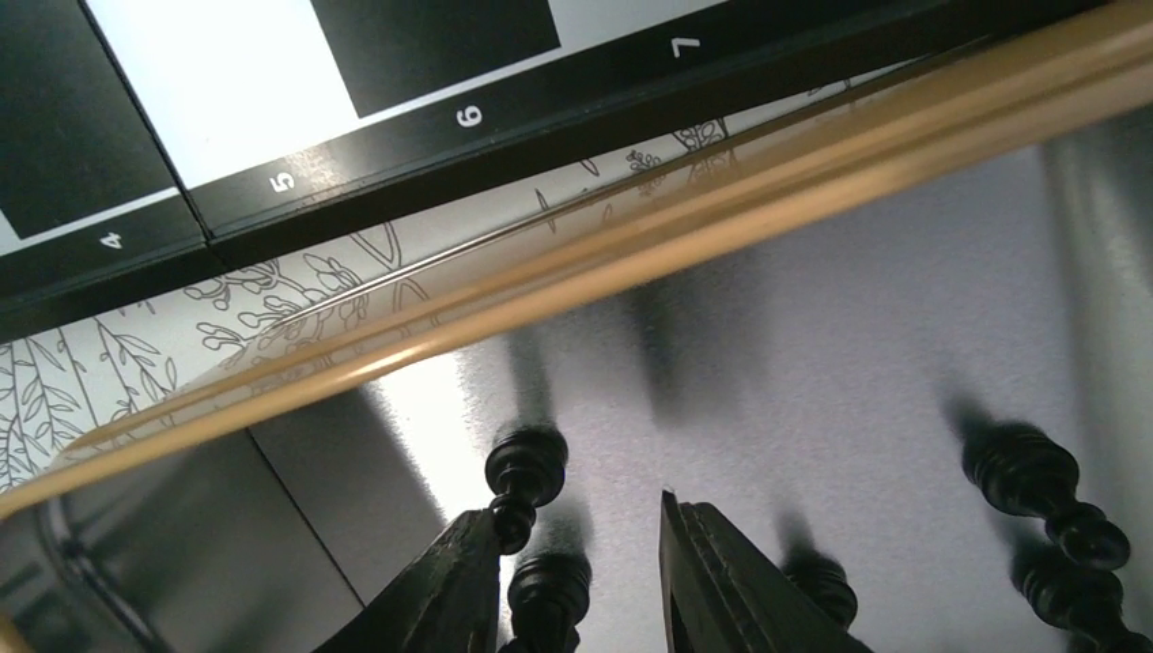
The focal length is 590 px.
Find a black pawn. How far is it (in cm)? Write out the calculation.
Position in the image: (526, 461)
Edges: (496, 494), (562, 485)
Span in pixels = √((562 - 496)² + (494 - 485)²) = 67 px
True span ≈ 1.3 cm
Distance from the camera = focal length · true span / span in pixels = 590 · 1.3 / 67 = 11.4 cm
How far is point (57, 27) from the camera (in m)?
0.084
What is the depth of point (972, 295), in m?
0.099
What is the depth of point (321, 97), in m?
0.084
